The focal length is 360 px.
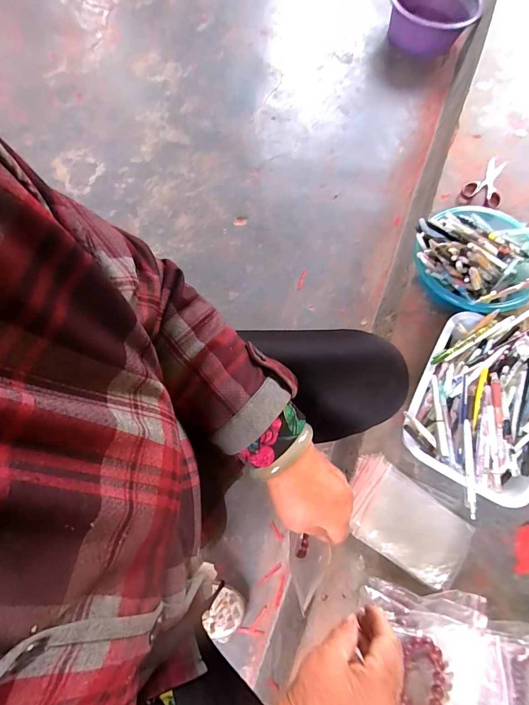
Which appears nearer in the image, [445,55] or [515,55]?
[515,55]

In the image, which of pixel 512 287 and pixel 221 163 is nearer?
pixel 512 287

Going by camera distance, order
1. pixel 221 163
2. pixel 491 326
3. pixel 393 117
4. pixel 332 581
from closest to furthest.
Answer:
1. pixel 332 581
2. pixel 491 326
3. pixel 221 163
4. pixel 393 117

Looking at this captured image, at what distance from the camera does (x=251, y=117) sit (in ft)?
3.54

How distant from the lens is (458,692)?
50.5 centimetres

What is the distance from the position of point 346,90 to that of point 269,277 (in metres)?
0.70

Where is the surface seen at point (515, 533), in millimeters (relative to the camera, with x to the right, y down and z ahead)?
(400, 295, 618)

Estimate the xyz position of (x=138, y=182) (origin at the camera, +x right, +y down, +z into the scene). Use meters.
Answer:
(-0.369, -0.487, 1.024)

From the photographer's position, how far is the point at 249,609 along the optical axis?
2.294ft

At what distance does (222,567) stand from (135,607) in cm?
60.5

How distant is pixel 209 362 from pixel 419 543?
498 millimetres

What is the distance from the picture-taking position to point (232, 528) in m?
0.74

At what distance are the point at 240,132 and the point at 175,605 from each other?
1139mm

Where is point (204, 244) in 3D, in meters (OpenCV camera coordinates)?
(-0.172, -0.293, 0.990)

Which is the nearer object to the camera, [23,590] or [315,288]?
[23,590]

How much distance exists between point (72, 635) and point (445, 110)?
1417 millimetres

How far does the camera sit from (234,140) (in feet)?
3.42

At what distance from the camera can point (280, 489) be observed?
0.33 m

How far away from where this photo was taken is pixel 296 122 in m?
1.12

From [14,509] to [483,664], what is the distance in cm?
65.4

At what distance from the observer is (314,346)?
16.57 inches

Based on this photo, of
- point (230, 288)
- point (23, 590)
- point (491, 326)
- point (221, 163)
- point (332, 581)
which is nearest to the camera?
point (23, 590)

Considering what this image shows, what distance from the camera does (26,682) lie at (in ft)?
0.47
